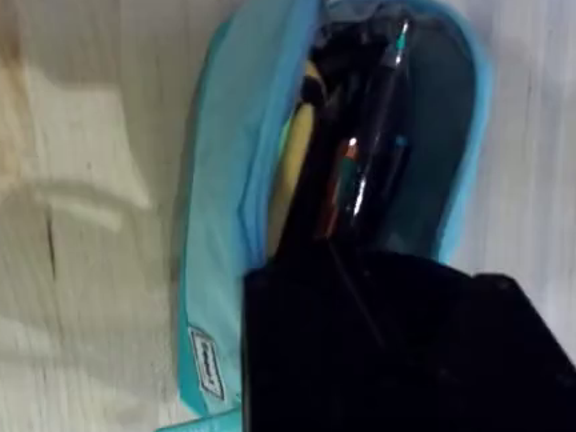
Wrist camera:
If you measured from the camera, would the bag @ (224,210) or the pens @ (363,170) be closer? Reply in plain English.
The nearer to the camera, of the bag @ (224,210) and the pens @ (363,170), is the bag.
If you measured from the camera, would pixel (484,262) or pixel (210,359) be closer? Reply in plain English.
The nearer to the camera, of pixel (484,262) and pixel (210,359), is pixel (210,359).
If you measured from the camera, would pixel (562,216) or pixel (347,170) be closer? Reply in plain English.
The nearer to the camera, of pixel (562,216) and pixel (347,170), is pixel (347,170).
